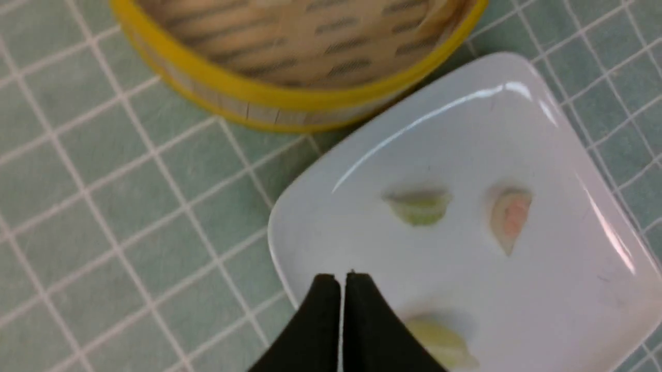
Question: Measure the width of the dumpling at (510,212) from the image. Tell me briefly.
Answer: About 0.026 m.

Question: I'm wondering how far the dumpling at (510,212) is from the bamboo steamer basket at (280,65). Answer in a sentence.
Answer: It comes to 0.196 m.

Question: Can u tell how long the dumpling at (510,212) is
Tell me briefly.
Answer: Roughly 0.043 m.

